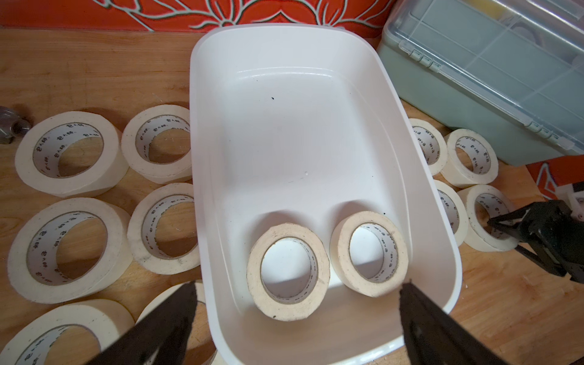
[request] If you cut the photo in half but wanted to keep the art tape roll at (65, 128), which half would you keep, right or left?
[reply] left
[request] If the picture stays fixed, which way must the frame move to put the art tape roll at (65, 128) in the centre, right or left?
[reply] left
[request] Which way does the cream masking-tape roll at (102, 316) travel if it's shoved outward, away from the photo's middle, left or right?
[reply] left
